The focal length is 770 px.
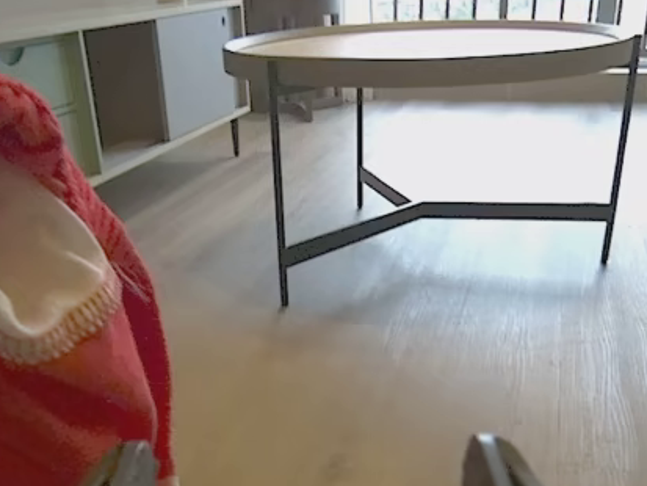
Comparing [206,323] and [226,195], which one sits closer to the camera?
[206,323]

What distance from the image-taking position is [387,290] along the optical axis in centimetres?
154.9

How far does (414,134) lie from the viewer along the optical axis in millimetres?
2811

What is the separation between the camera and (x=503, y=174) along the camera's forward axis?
2.273 metres

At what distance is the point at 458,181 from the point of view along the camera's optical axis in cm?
223.0

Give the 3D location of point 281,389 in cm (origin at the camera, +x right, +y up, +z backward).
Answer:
(-6.6, -23.1, -120.2)

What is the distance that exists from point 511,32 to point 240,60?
0.578 metres

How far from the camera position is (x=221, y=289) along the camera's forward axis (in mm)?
1594

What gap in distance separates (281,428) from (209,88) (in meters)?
1.514

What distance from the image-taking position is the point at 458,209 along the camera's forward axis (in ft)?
5.467

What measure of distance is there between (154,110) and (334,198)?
1.803 ft

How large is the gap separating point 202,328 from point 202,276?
0.874ft

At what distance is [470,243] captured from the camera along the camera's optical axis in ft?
5.820

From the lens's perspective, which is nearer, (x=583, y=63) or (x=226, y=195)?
(x=583, y=63)

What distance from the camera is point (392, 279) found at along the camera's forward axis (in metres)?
1.597

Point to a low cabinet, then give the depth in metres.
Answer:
(116, 71), 2.143 metres

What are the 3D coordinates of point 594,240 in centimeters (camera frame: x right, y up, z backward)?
(60.5, 0.3, -175.0)
